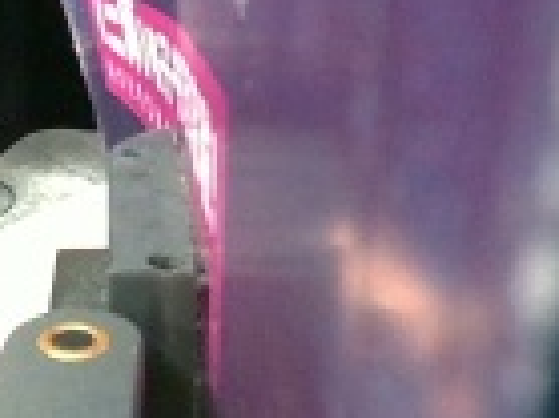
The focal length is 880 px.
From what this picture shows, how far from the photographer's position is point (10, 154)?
180.2 centimetres

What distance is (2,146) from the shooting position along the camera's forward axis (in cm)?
168.2

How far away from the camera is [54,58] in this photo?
5.509ft

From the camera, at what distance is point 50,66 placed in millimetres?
1680

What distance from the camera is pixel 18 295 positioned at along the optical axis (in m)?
0.504
